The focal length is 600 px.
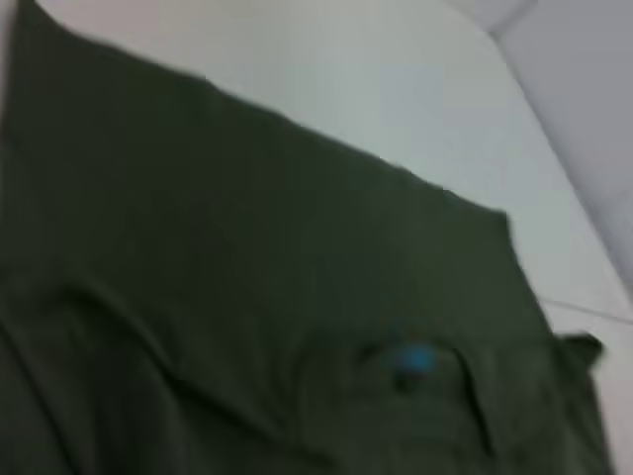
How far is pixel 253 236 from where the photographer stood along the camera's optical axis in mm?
382

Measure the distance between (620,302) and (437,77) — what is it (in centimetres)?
36.3

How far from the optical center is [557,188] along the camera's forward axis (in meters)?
0.84

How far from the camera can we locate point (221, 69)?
47.0cm

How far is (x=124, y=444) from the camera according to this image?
0.25 m

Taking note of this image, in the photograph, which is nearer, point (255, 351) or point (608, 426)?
point (255, 351)

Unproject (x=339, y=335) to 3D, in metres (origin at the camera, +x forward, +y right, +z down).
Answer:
(0.385, 0.019, 0.061)

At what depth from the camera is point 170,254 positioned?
1.082 ft

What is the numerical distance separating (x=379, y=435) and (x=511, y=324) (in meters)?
0.23

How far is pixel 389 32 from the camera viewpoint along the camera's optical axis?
2.484 ft

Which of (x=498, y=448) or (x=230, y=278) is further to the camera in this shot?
(x=498, y=448)

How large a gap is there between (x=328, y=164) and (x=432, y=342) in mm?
162

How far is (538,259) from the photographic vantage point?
66.0 cm

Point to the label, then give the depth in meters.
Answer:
[415,359], 0.420 meters

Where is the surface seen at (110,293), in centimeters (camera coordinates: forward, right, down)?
(28.9, -9.5, 2.5)

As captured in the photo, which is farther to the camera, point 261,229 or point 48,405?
point 261,229

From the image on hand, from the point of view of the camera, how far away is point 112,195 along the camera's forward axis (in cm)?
32.5

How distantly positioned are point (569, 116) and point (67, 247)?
87.1 cm
